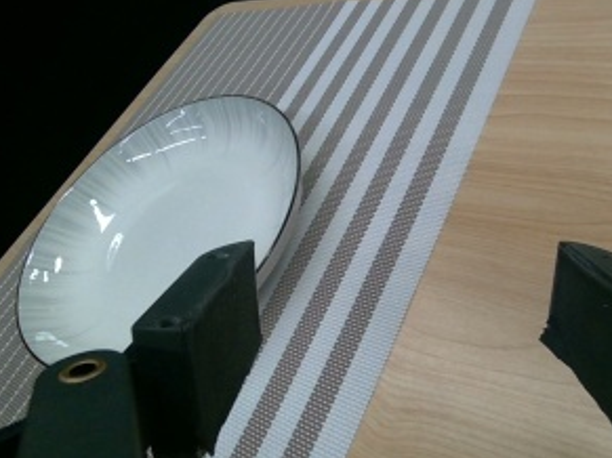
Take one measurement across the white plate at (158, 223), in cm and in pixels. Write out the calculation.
True size ≈ 17.8 cm
Opposite edges: (18, 309), (295, 134)
Size in pixels = √((295 - 18)² + (309 - 134)²) = 328 px
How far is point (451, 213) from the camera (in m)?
0.219
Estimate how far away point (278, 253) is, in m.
0.217
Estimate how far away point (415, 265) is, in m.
0.209
